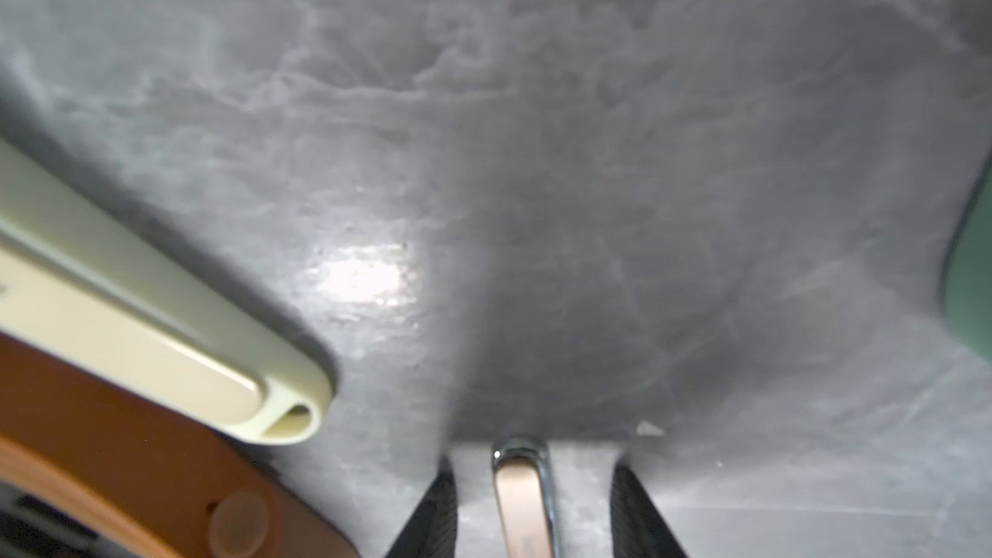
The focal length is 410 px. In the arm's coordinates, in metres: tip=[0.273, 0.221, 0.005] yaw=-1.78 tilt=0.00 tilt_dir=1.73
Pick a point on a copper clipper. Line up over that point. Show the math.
Copper clipper: at (527, 527)
Where the gripper would land: (513, 499)
Error right in the image: about 0.004 m
Error up in the image: about -0.002 m
Image right, in the arm's axes = (cos(yaw), sin(yaw)) = (cos(-1.78), sin(-1.78)) = (-0.208, -0.978)
Image up, in the arm's axes = (-sin(yaw), cos(yaw)) = (0.978, -0.208)
Move = error right * image right + error up * image up = 0.004 * (-0.208, -0.978) + (-0.002) * (0.978, -0.208) = (-0.003, -0.003) m
New position = tip + move = (0.273, 0.221) + (-0.003, -0.003) = (0.270, 0.218) m
Distance to move = sqrt((-0.003)^2 + (-0.003)^2) = 0.004 m
Lined up before the move (within 0.02 m)? 0.004 < 0.02, so yes
